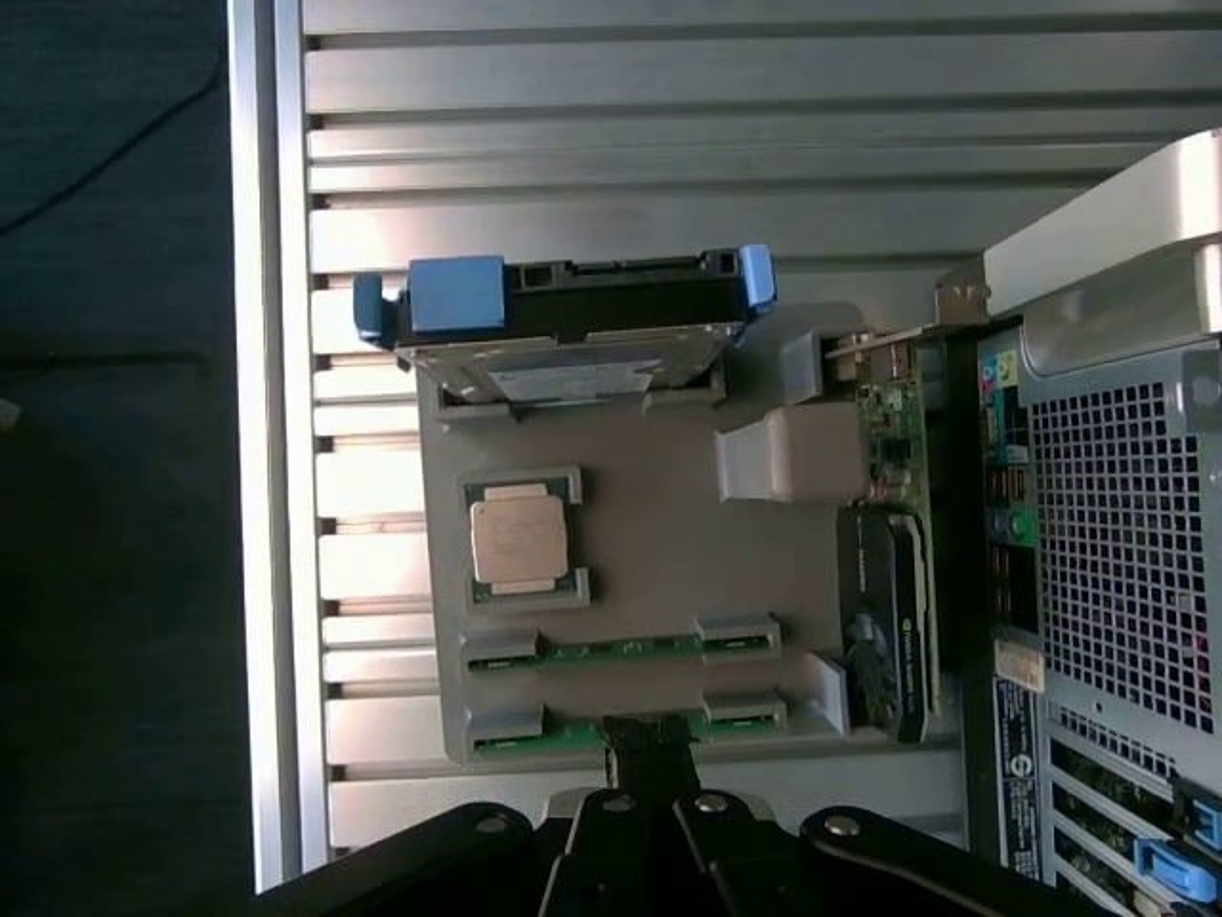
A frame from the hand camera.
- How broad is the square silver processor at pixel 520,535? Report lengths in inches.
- roughly 1.7 in
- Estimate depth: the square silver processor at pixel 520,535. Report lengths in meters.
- 0.345 m.
